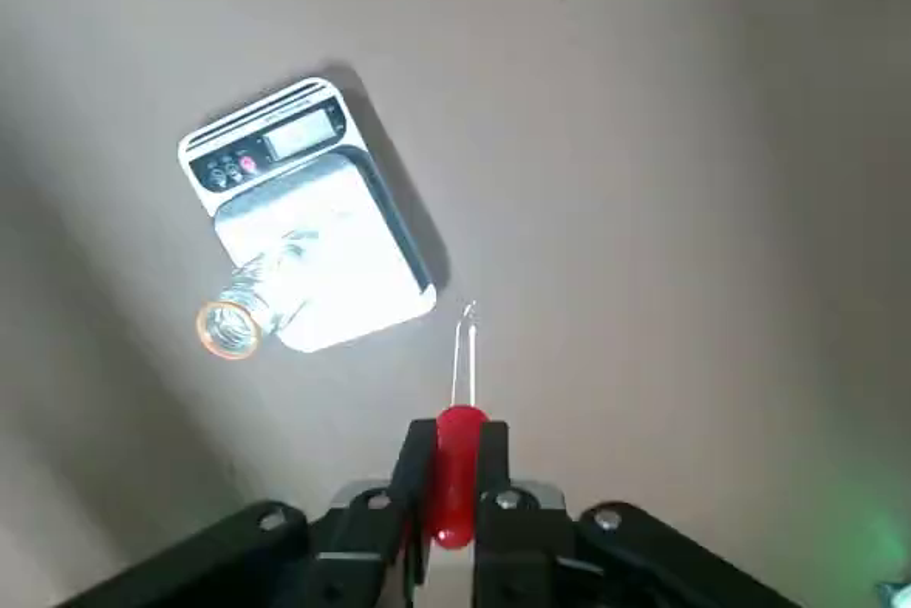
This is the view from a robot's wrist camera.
Measured only along the gripper's pointing direction, how far away from the fingertips is the thin dropper tube at 463,362 (centimetres)? Answer in JSON. Answer: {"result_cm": 36.6}
Measure how far the red bulb at 453,494 is from the gripper's fingertips. (Unit: centimetres) Answer in JSON. Answer: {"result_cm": 2.8}
